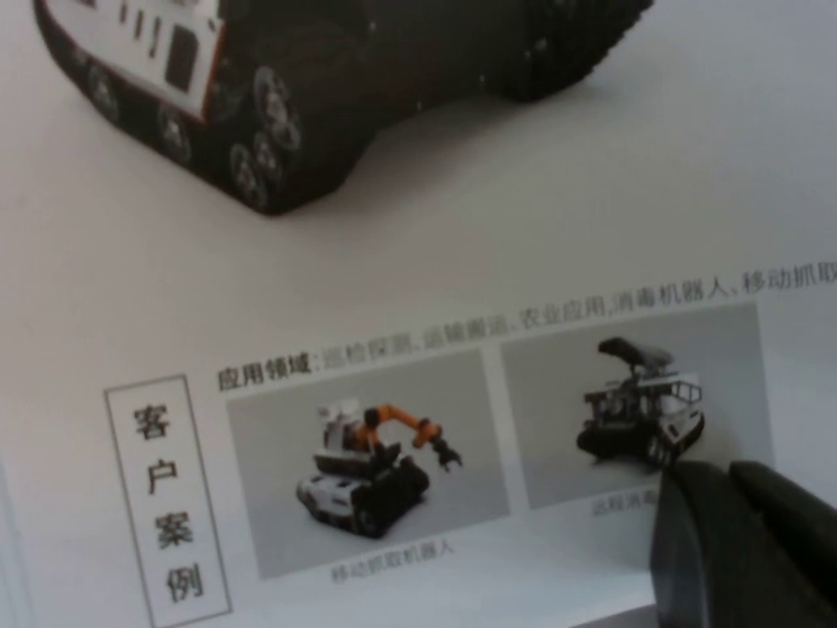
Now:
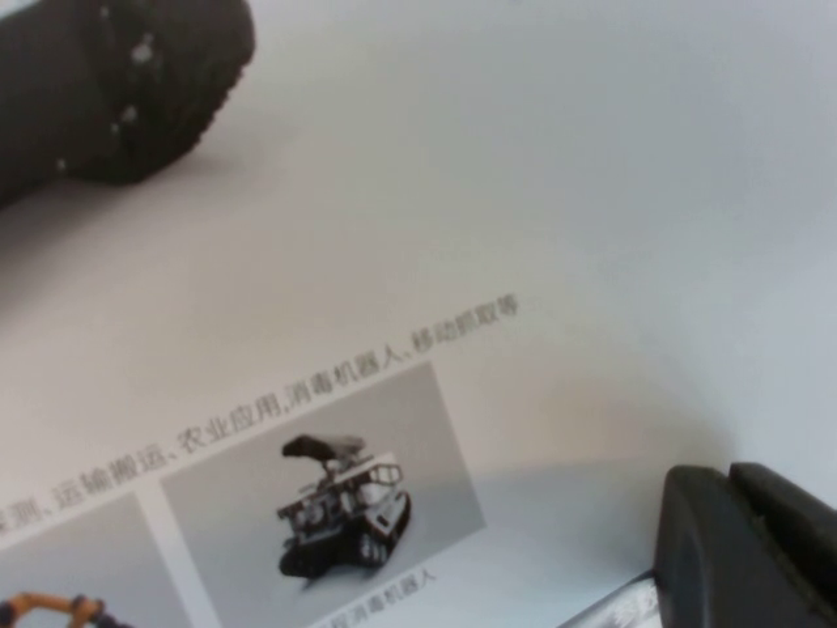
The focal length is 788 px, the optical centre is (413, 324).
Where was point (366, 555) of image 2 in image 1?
[652, 454]
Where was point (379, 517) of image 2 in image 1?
[671, 426]
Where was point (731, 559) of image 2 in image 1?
on the gripper
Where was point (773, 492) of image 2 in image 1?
on the gripper
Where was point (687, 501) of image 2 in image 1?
on the gripper
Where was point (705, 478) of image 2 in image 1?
on the gripper
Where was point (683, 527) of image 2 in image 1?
on the gripper
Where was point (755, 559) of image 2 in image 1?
on the gripper
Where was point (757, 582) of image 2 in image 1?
on the gripper
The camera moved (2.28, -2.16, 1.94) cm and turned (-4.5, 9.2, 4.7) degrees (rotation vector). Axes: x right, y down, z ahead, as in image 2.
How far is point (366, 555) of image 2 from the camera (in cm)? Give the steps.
In image 1: (652, 454)
Lens distortion: small
With the camera's turn undone = (652, 454) rotated by (4.5, -9.2, -4.7) degrees = (525, 374)
Parallax in y = 374 - 555 = -181 px
Pixels from centre = 374 - 324 = 50 px
Depth = (focal length · move down - pixels from centre · move ahead) / parallax = (788 · (-2.16) - 50 · 1.94) / (-181) = (-1702.08 - 97) / (-181) = -1799.08 / (-181) = 9.9 cm
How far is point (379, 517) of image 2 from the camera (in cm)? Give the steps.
In image 1: (671, 426)
Lens distortion: small
With the camera's turn undone = (671, 426) rotated by (4.5, -9.2, -4.7) degrees = (540, 345)
Parallax in y = 345 - 517 = -172 px
Pixels from centre = 345 - 324 = 21 px
Depth = (focal length · move down - pixels from centre · move ahead) / parallax = (788 · (-2.16) - 21 · 1.94) / (-172) = (-1702.08 - 40.74) / (-172) = -1742.82 / (-172) = 10.1 cm
